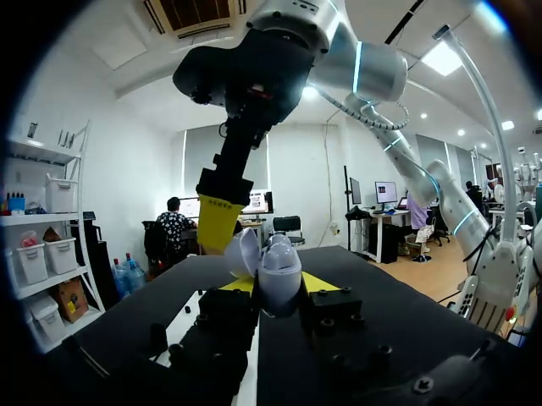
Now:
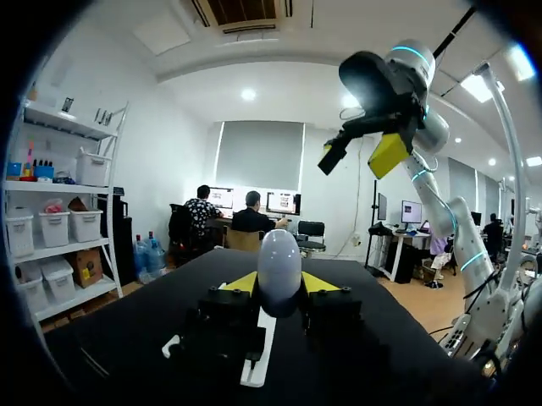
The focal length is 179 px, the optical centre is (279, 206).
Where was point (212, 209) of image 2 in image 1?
[184, 220]
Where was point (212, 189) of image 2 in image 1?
[182, 200]
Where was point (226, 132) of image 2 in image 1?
[189, 140]
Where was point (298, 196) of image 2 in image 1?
[269, 194]
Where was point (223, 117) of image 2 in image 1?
[185, 125]
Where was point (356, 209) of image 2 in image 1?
[329, 198]
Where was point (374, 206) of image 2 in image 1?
[348, 192]
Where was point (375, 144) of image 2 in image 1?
[340, 129]
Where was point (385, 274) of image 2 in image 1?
[370, 257]
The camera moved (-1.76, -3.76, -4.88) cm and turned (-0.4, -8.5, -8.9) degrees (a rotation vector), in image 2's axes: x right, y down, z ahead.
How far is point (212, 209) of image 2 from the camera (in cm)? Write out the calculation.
Match in image 1: (184, 220)
Lens distortion: too large to triangulate
Estimated depth: about 229.8 cm
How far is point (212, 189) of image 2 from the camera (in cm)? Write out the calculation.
Match in image 1: (182, 200)
Lens distortion: too large to triangulate
Estimated depth: about 287.5 cm
